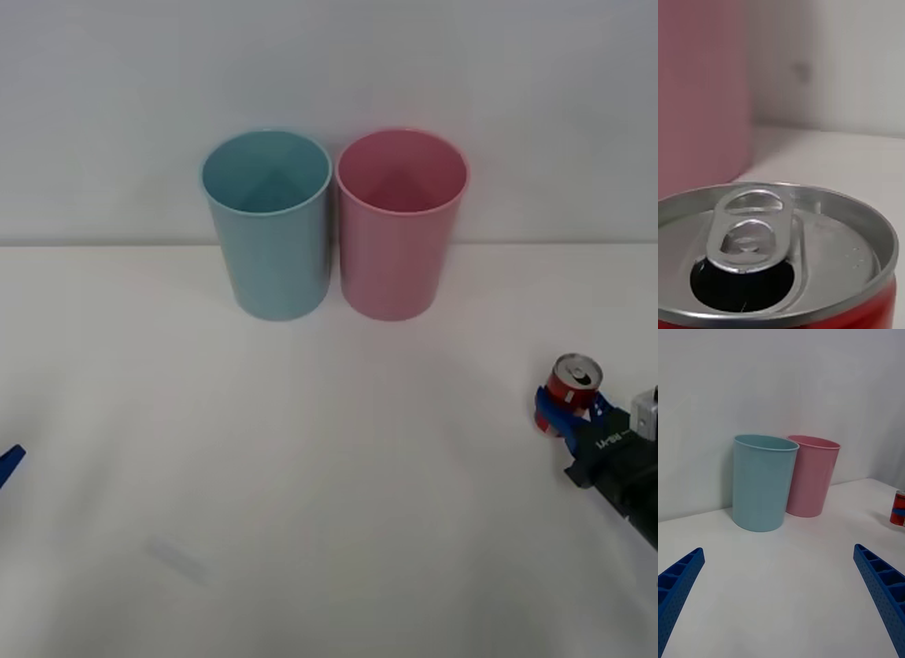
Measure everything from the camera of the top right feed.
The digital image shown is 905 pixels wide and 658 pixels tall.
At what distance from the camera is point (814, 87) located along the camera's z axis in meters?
0.42

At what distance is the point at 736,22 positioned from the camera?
335mm

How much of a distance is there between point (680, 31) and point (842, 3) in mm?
143

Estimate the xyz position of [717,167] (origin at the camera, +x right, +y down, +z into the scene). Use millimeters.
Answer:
(-44, 2, 347)

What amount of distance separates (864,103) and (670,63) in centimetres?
17.5

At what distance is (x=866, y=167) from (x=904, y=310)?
0.491 ft

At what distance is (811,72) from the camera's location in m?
0.42

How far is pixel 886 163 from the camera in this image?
0.38 metres

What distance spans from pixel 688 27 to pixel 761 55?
135 millimetres

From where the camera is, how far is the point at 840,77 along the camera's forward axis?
0.41m

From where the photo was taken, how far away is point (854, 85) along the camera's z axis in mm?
411

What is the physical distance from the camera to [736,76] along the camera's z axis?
0.35 metres

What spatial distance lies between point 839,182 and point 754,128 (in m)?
0.12

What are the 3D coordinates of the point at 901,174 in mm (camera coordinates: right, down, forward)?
(84, 8, 359)

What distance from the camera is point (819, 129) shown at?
438 mm

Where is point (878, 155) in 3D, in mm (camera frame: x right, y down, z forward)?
(73, -6, 388)

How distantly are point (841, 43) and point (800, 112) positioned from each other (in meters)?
0.07

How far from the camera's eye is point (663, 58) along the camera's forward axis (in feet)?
0.98
